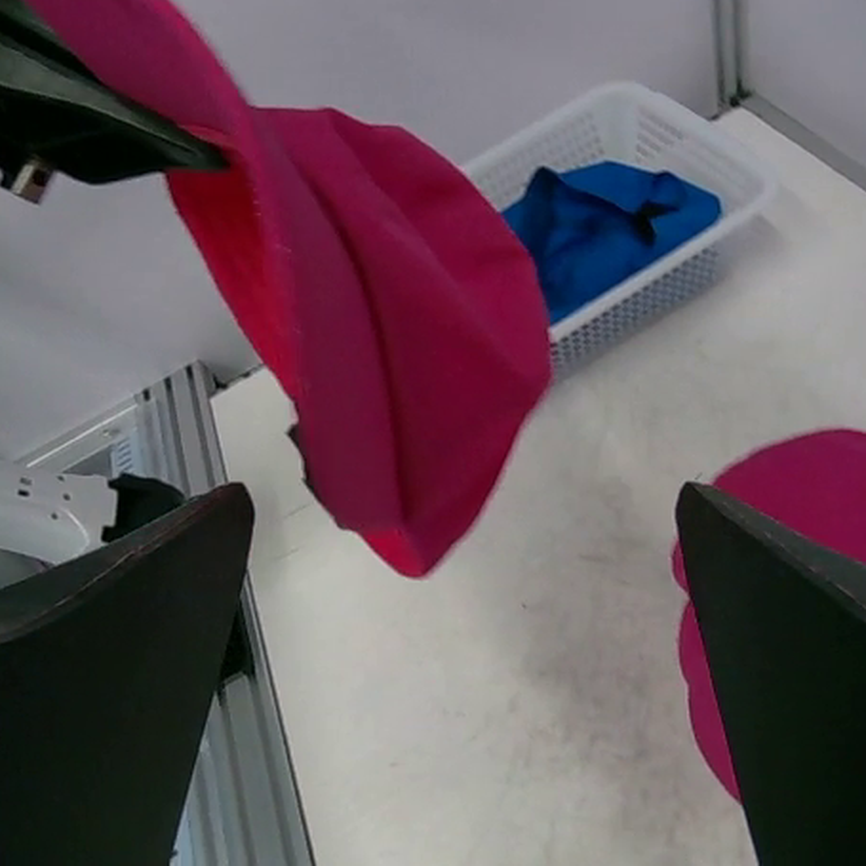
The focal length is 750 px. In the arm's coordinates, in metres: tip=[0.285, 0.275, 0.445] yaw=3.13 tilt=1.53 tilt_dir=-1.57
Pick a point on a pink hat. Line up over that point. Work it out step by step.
Pink hat: at (375, 280)
Spot straight below the gripper: (662, 829)
Gap right in the picture ≈ -0.029 m
Gap up in the picture ≈ 0.082 m
Picture right, in the arm's axes = (cos(yaw), sin(yaw)) = (cos(3.13), sin(3.13)) = (-1.000, 0.012)
Picture up, in the arm's axes = (-sin(yaw), cos(yaw)) = (-0.012, -1.000)
Move = gap right × picture right + gap up × picture up = -0.029 × (-1.000, 0.012) + 0.082 × (-0.012, -1.000) = (0.028, -0.082) m
New position = tip + move = (0.285, 0.275) + (0.028, -0.082) = (0.313, 0.193) m
Distance to move = √(0.028² + (-0.082)²) = 0.087 m
Lined up before the move (within 0.02 m)? 0.087 ≥ 0.02, so no
